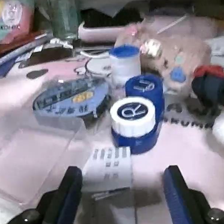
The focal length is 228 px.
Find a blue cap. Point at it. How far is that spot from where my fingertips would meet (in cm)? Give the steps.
Where the fingertips would meet: pixel (125, 175), depth ≈ 12.9 cm
Blue cap: pixel (125, 50), depth ≈ 21.2 cm
Ahead = object depth − fingertip depth = 21.2 − 12.9 = 8.3 cm
Right of the fingertips ≈ 0.1 cm
Down from the fingertips ≈ -9.6 cm
Straight-line distance = √(ahead² + right² + down²) = √(8.3² + 0.1² + (-9.6)²) = 12.7 cm
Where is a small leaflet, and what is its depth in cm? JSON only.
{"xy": [111, 188], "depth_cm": 11.4}
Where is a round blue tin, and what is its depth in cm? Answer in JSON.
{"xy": [70, 98], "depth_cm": 18.2}
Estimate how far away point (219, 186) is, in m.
0.123
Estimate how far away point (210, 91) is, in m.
0.144
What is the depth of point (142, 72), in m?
0.237
